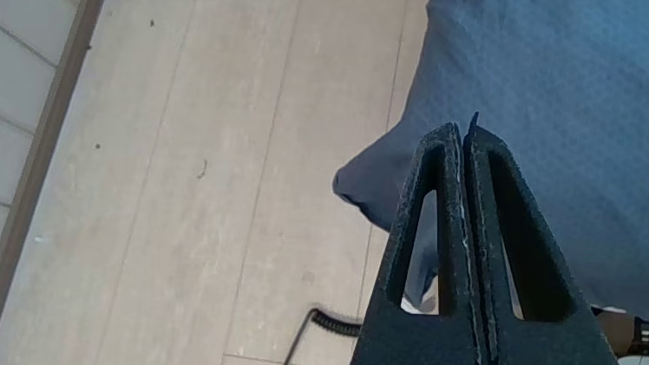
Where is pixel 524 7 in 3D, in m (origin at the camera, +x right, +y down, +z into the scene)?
(0.145, -0.128, 0.390)

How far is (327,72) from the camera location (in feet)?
4.138

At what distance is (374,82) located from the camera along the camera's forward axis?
48.66 inches

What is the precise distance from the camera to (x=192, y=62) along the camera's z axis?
4.285ft

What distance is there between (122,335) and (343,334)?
0.429 m

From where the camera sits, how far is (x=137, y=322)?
1183mm

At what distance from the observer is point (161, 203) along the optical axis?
123.8 cm

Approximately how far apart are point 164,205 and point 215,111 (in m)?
0.226

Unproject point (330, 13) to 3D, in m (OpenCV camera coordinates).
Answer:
(0.016, -0.388, 1.294)

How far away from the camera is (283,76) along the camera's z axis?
1.270 meters

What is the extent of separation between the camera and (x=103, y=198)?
1250 millimetres

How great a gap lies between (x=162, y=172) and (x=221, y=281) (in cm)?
26.5

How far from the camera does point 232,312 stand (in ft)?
3.840

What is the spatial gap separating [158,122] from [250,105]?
0.198 m

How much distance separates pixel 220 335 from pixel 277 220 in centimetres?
24.9

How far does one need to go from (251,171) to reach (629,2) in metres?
0.936

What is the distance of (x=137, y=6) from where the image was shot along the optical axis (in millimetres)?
1351

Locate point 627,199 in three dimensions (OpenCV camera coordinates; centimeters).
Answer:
(21.2, 1.2, 37.1)
